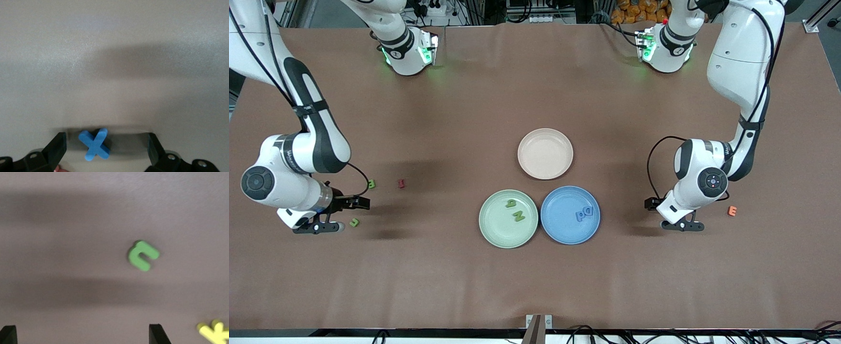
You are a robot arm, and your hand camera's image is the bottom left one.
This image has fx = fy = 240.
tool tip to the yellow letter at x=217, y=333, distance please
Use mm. 155 millimetres in a straight line.
